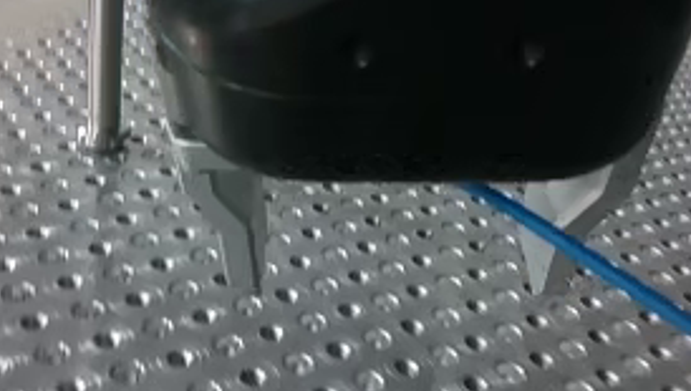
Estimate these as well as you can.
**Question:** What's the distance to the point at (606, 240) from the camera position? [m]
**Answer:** 0.311 meters

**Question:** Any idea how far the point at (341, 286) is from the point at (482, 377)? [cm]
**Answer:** 5.4 centimeters

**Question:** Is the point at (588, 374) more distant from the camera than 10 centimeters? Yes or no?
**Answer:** yes

